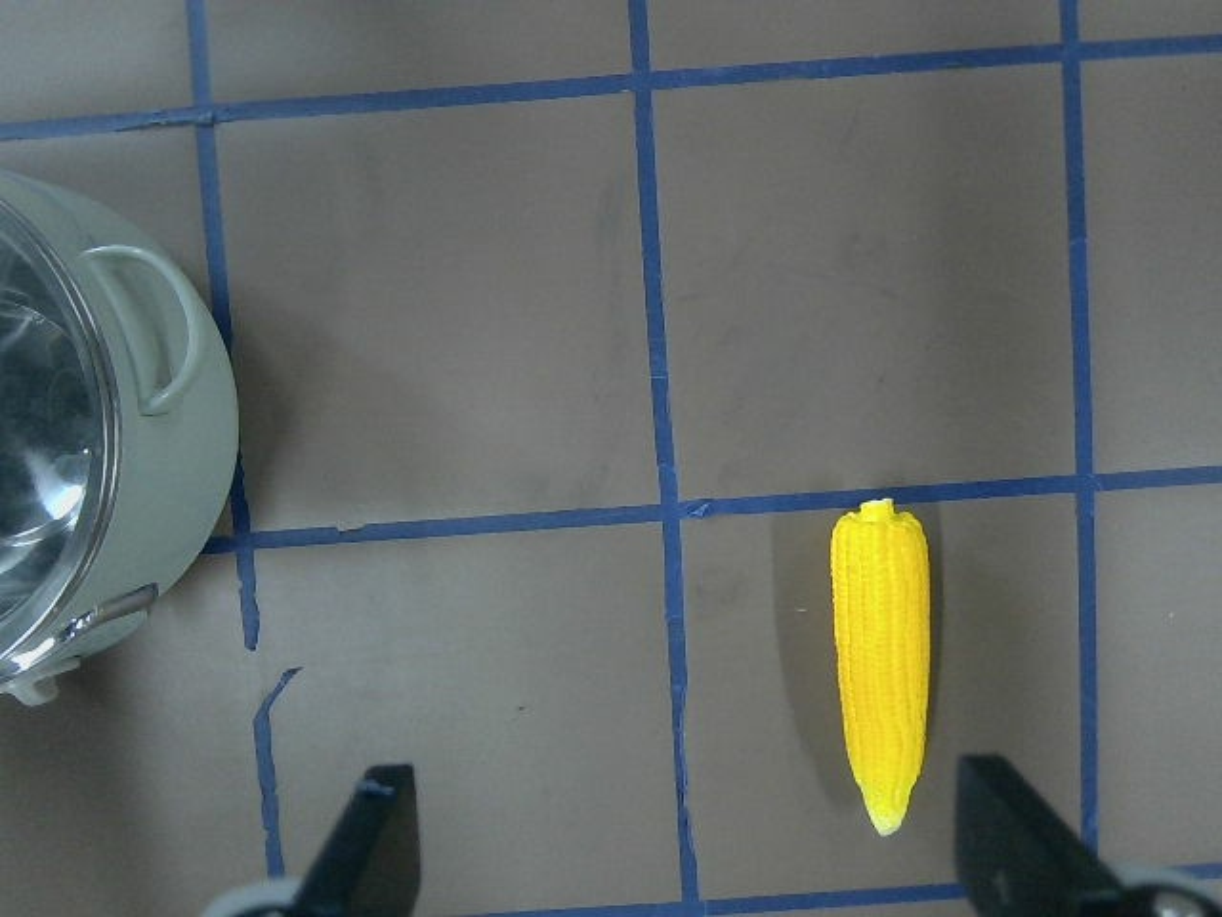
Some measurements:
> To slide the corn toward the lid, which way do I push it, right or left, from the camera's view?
left
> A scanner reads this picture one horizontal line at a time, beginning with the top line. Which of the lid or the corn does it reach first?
the lid
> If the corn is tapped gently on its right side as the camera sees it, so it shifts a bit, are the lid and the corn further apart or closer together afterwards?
closer together
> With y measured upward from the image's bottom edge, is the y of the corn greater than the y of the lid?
no
